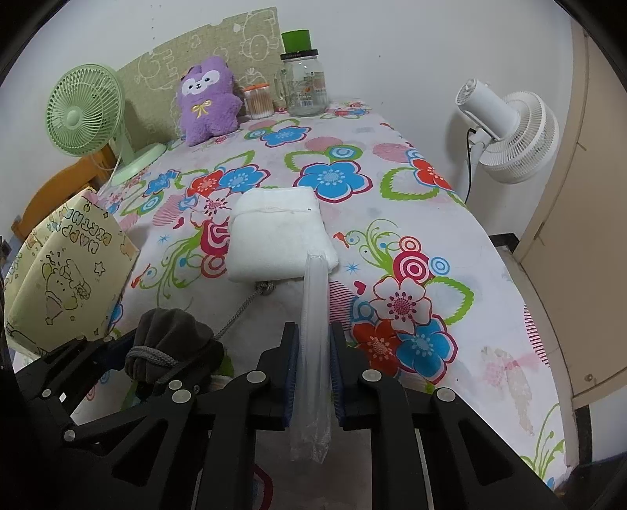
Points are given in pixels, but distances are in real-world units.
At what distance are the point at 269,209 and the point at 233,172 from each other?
0.509 feet

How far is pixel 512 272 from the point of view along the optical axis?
91.7cm

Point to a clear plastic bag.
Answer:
(313, 314)

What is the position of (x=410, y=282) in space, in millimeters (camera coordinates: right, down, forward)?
(67, 9, 154)

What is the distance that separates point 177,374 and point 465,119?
84.7 cm

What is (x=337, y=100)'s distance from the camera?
18.74 inches

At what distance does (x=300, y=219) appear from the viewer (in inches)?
6.83

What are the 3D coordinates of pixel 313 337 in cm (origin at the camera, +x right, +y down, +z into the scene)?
(0.1, 3.1, 10.8)

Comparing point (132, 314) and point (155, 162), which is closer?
point (132, 314)

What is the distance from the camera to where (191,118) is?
38.2 centimetres

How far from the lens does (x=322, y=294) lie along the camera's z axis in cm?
12.1

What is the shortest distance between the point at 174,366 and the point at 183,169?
353 millimetres

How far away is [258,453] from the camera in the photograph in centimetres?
10.0

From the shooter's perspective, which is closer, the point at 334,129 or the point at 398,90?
the point at 334,129

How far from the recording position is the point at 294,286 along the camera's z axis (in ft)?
0.541

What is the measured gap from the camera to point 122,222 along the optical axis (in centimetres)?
27.8

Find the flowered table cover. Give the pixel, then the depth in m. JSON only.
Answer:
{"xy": [411, 220], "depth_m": 0.191}

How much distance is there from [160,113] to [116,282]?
555mm

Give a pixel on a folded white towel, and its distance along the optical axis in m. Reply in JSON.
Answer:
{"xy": [278, 235], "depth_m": 0.163}

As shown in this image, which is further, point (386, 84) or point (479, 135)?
point (386, 84)
